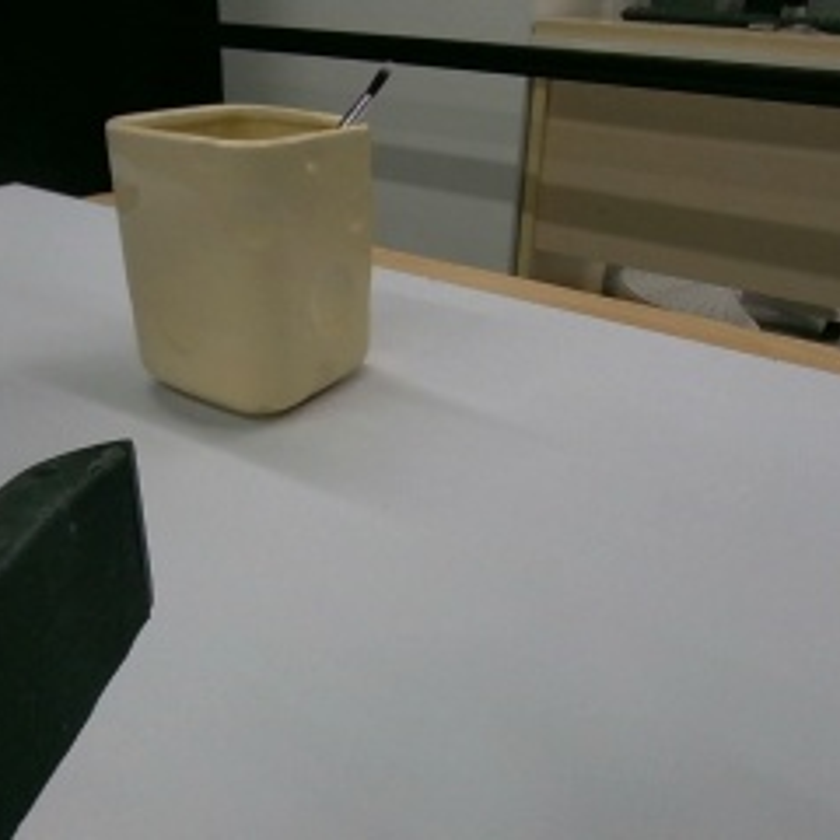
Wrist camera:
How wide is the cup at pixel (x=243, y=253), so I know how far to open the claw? 9.9cm
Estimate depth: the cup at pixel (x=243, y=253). It's roughly 27.1cm from the lens.
